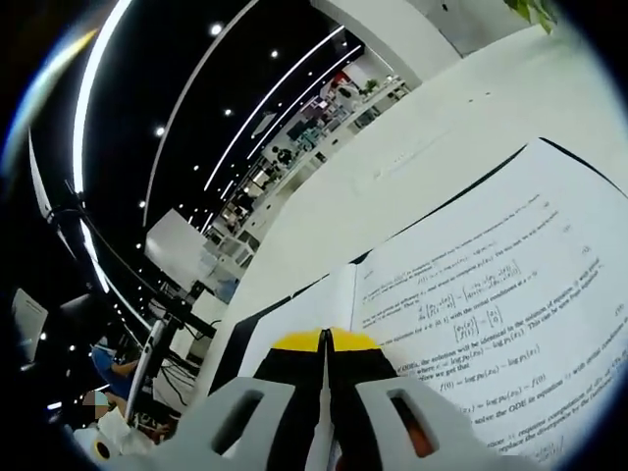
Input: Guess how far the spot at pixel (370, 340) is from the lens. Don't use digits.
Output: four inches
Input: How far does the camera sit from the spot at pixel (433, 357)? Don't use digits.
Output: three inches
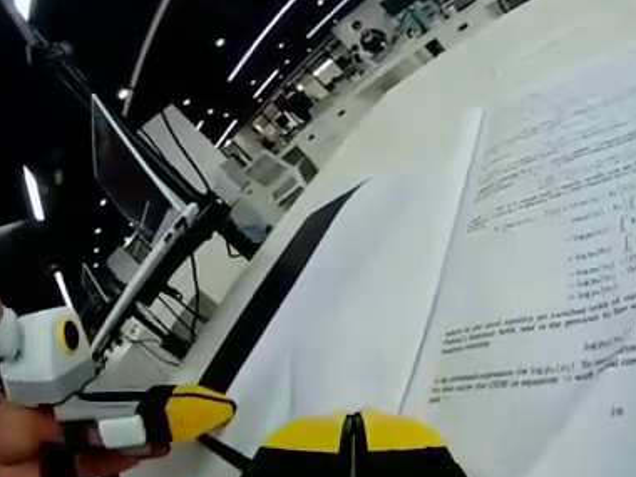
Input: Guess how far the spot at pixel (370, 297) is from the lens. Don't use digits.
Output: eight inches
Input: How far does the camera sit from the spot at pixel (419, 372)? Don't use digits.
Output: five inches
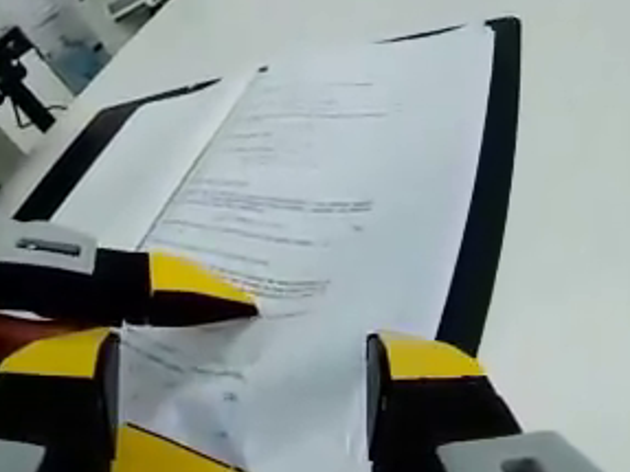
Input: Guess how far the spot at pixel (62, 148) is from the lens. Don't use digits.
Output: twenty inches
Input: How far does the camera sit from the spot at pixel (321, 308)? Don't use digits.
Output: seven inches
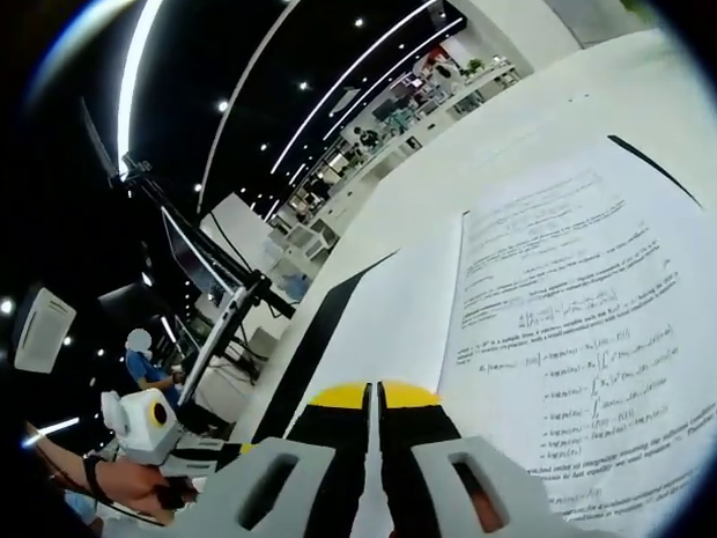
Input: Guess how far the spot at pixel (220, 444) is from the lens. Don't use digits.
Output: seven inches
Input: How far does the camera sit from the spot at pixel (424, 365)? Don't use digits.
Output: six inches
